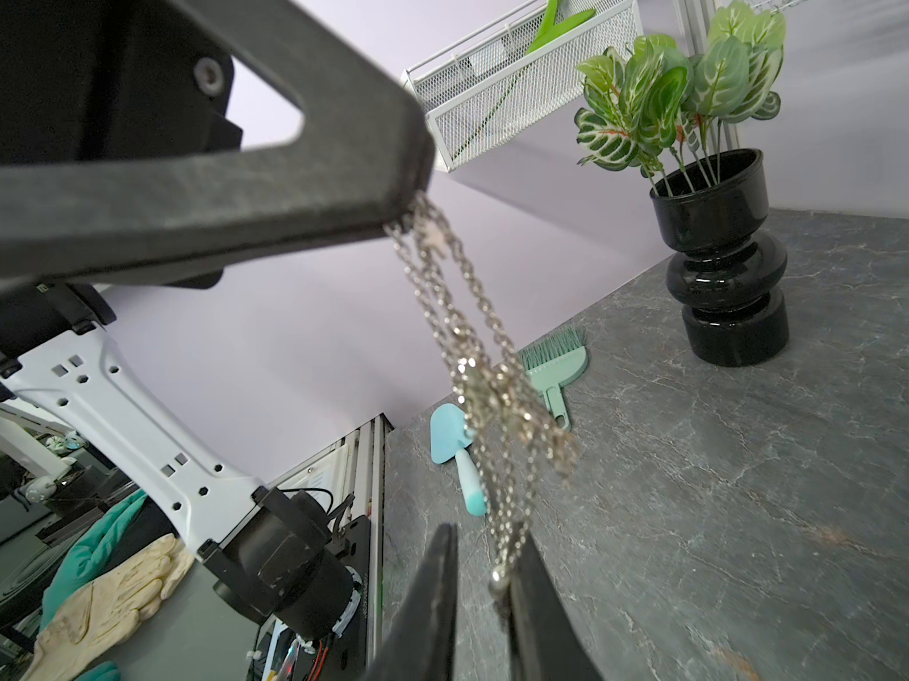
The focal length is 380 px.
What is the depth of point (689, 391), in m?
0.395
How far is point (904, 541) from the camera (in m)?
0.230
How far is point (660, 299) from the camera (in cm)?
54.7
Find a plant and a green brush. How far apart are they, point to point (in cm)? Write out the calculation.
Plant: at (665, 100), depth ≈ 30.2 cm
Green brush: at (555, 360), depth ≈ 53.7 cm
Difference across the image ≈ 21.2 cm
Depth difference = 53.7 - 30.2 = 23.5 cm
Distance = √(difference across the image² + depth difference²) = √(21.2² + 23.5²) = 31.6 cm
